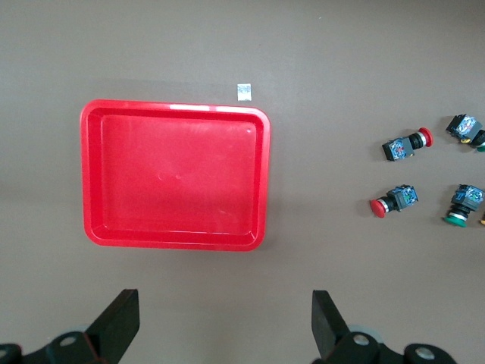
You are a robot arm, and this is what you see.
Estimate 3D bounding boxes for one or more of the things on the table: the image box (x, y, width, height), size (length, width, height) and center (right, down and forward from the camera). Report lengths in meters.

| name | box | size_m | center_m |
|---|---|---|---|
| red plastic tray | [80, 100, 191, 151] | [0.328, 0.262, 0.034] | [-0.121, -0.008, 0.543] |

